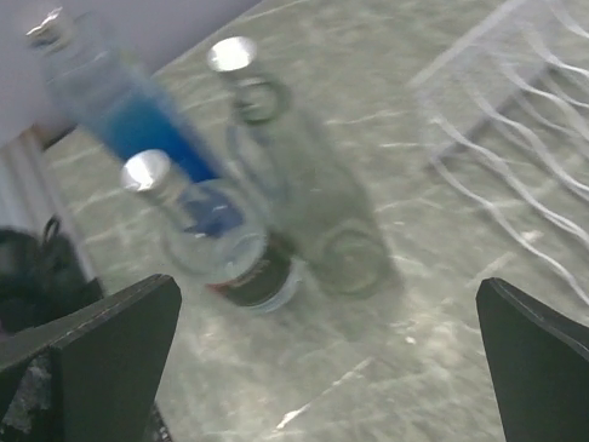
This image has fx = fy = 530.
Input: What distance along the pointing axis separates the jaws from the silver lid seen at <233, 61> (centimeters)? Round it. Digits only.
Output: 27
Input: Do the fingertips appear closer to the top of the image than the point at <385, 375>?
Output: yes
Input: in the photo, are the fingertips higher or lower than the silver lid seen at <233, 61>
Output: lower
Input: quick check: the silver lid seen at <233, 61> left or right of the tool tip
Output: left
